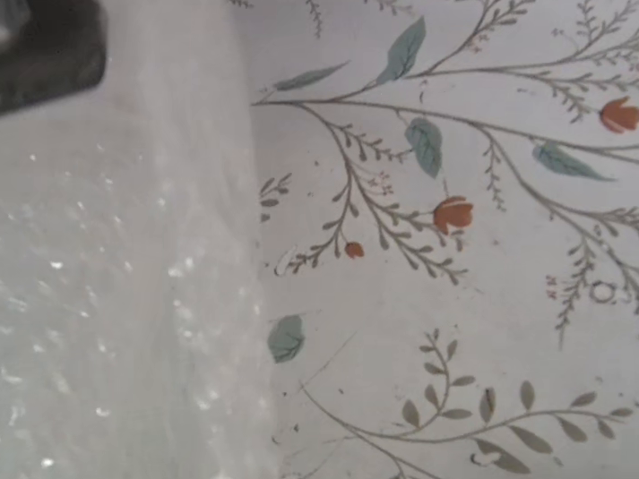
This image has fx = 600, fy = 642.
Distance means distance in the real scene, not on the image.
The direct distance between point (x=416, y=338) and point (x=375, y=319) works out to 1.3 centimeters.
The depth of point (x=418, y=6) is 23.5 centimeters.
Point (x=418, y=6) and point (x=578, y=433) sit about 15.2 centimeters from each other.
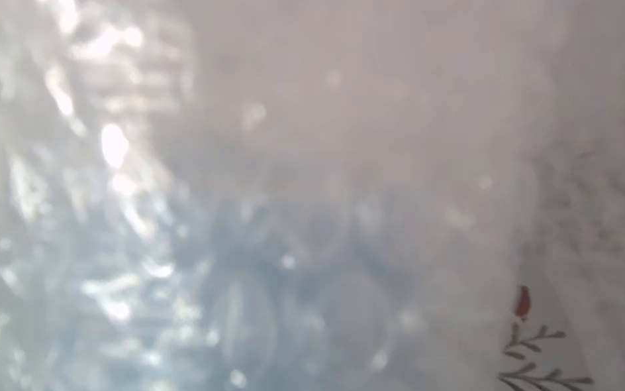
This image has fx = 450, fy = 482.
The direct distance between point (x=519, y=372) and point (x=602, y=272) works out to 3.9 centimeters.
The depth of point (x=622, y=111) is 17.1 centimeters.
Point (x=547, y=245) and point (x=622, y=111) sit about 4.9 centimeters from each other.
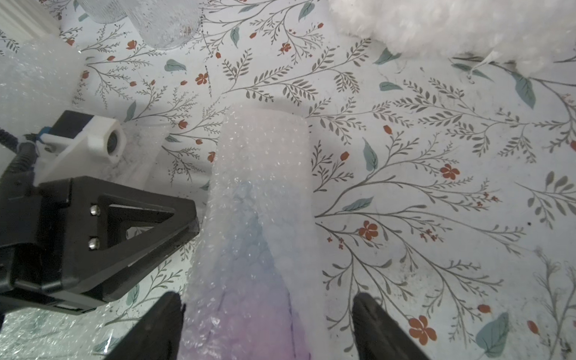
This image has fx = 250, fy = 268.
The direct distance between point (x=384, y=35) and point (x=491, y=236) works out to 17.7 centimeters.
The depth of point (x=166, y=207) is 18.4 centimeters.
Point (x=166, y=207) and point (x=407, y=86) sit about 26.1 centimeters from each other.
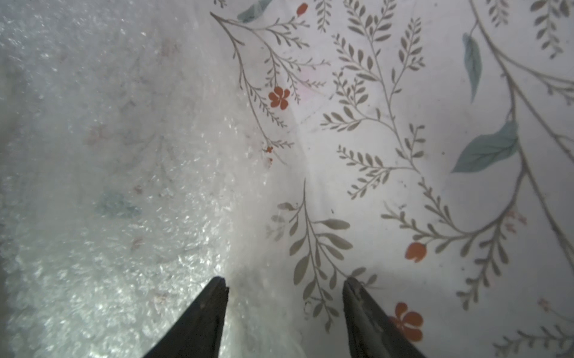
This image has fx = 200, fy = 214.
The direct distance between point (x=59, y=47) and point (x=170, y=77) works out to 11.0 centimeters.
The depth of point (x=170, y=160) is 12.7 centimeters.
Point (x=82, y=23) and point (x=128, y=27) sit about 4.6 centimeters from each other.
